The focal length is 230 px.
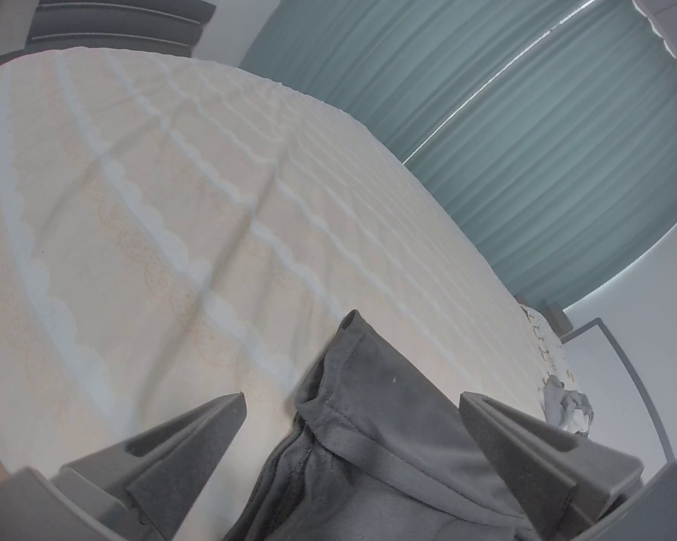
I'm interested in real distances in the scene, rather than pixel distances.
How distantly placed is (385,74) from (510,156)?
0.97 meters

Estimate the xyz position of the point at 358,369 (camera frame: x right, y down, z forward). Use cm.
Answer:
(1.3, 6.7, 14.9)

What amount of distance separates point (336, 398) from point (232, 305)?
0.08 m

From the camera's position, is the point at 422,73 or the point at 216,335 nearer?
the point at 216,335

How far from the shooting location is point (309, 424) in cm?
10.7

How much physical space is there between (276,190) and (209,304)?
0.492 feet

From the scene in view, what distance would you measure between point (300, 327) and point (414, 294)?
192mm

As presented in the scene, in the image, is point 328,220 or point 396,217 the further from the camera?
point 396,217

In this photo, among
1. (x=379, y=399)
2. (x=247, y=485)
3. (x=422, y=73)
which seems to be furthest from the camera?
(x=422, y=73)

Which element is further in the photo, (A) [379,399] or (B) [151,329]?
(A) [379,399]

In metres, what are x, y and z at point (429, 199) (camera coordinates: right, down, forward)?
(0.412, -0.329, 1.008)

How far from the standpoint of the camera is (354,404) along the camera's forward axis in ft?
0.42

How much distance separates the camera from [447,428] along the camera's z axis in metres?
0.17

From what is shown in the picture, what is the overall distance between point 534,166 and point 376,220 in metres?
1.55

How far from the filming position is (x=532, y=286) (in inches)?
57.77

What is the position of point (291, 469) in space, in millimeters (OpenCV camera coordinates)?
(-24, 98, 91)

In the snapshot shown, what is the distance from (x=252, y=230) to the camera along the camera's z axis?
0.593 feet

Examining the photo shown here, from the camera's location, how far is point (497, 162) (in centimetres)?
124.6

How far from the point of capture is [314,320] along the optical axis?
0.559 feet

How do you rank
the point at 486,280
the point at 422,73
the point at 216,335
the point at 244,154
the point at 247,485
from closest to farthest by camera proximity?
the point at 247,485 < the point at 216,335 < the point at 244,154 < the point at 486,280 < the point at 422,73

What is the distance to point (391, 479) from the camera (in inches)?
4.10

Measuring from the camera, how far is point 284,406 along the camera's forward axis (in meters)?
0.12

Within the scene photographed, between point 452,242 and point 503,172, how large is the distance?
1030 millimetres
